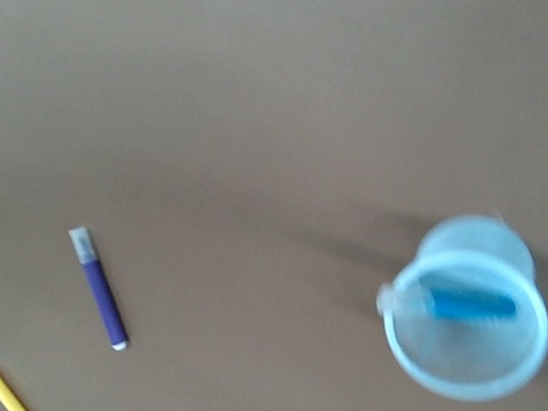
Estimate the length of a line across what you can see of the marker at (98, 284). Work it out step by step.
Actual size ≈ 13.3 cm
Edges: (77, 227), (122, 349)
Apparent size = √((122 - 77)² + (349 - 227)²) = 130 px
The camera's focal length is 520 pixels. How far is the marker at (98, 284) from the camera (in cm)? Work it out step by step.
Depth = focal length × actual size / apparent size = 520 × 13.3 / 130 = 53.2 cm
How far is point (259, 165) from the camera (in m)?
0.420
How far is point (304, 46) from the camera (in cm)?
37.6
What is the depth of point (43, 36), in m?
0.469
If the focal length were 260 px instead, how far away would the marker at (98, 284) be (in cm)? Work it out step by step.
Depth = focal length × actual size / apparent size = 260 × 13.3 / 130 = 26.6 cm
